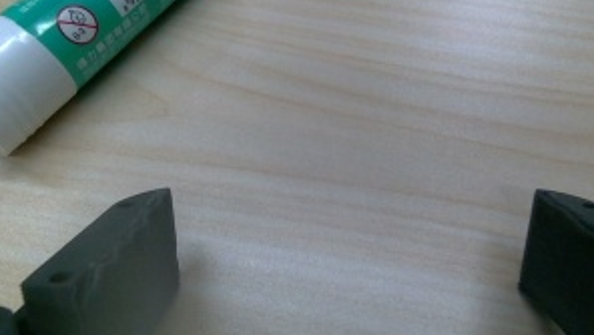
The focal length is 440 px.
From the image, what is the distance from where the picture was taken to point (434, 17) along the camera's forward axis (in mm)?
144

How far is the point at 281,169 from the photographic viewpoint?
11.6cm

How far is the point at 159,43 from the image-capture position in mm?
141

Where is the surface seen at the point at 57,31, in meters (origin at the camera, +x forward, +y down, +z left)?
(0.114, -0.034, 0.061)

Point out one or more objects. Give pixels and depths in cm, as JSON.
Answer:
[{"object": "glue stick", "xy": [79, 9], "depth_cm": 11.7}]

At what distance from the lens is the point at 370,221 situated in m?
0.11

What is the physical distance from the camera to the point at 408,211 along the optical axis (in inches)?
4.29

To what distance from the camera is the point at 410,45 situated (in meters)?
0.14

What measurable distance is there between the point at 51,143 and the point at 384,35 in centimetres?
10.4

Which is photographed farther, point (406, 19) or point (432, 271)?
point (406, 19)

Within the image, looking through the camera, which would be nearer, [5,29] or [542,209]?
[542,209]

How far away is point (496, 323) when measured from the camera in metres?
0.09

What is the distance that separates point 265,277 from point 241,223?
15 mm

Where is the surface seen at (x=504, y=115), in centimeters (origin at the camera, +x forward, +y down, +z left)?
(12.3, -1.5, -6.0)

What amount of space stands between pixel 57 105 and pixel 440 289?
0.11 m

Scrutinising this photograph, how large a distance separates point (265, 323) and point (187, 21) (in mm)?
101

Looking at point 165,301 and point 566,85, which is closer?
point 165,301

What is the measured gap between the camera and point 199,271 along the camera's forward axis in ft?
0.34
